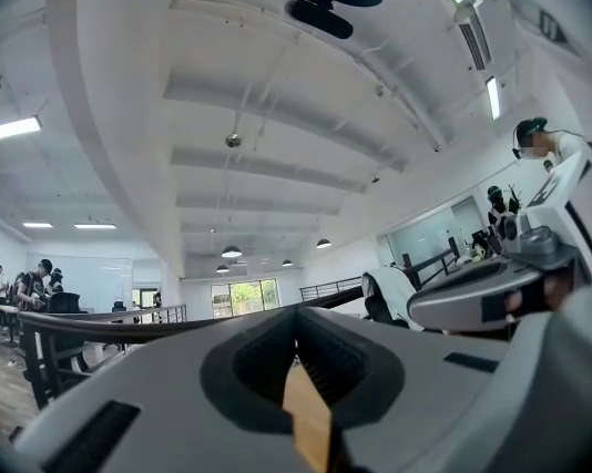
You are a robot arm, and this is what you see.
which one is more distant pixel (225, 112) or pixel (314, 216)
pixel (314, 216)
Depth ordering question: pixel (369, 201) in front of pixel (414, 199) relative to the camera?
no
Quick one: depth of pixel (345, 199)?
approx. 5.96 meters
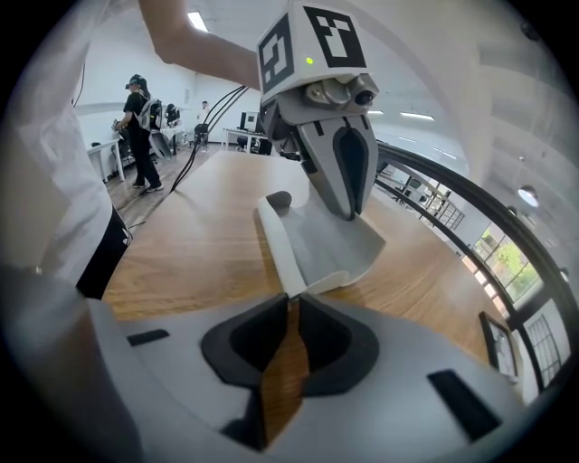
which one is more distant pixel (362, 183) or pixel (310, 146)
pixel (362, 183)
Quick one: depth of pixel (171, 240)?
approx. 0.13 meters
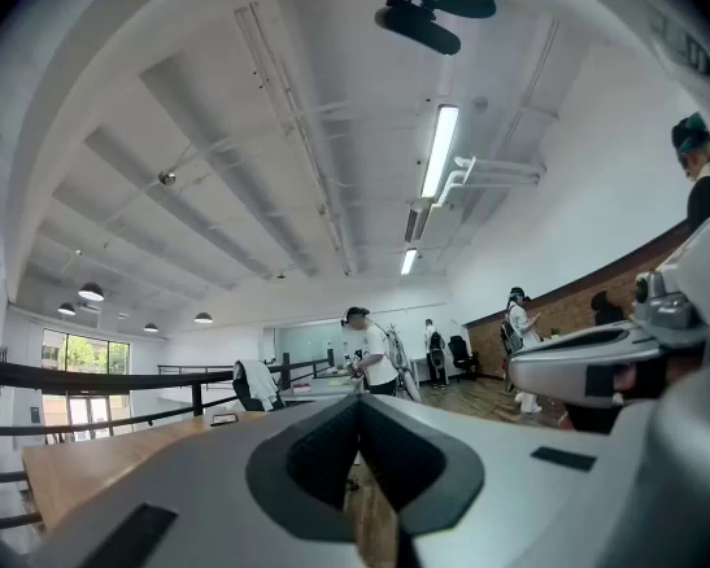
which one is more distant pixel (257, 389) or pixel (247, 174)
pixel (247, 174)
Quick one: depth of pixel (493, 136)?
approx. 1.86 meters
